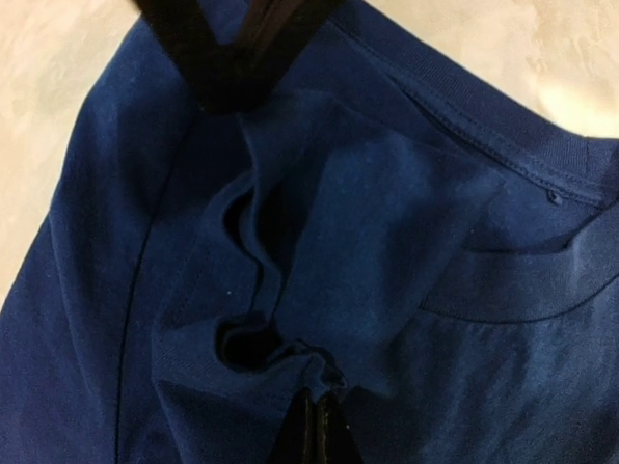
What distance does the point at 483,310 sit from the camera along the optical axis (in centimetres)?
9.7

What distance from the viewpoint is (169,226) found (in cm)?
10.9

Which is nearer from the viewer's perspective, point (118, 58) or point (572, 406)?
point (572, 406)

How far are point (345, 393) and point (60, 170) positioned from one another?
5.93 inches

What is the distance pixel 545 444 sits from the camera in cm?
8.7

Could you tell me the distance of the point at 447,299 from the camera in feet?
0.33

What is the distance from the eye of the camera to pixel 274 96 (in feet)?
0.33

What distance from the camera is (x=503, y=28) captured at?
113 mm

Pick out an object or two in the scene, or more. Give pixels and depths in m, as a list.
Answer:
- collar (544,272): 0.094 m

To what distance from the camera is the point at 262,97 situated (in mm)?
85

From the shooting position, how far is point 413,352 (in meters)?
0.10

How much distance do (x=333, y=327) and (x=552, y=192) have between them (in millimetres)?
84

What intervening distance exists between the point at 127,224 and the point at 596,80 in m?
0.19

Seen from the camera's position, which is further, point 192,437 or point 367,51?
point 367,51

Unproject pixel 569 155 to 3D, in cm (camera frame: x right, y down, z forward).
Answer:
(9.1, -2.7, 9.9)

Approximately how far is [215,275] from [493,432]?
0.336 feet

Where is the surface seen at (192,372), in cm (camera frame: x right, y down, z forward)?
(-3.3, 3.9, 9.1)
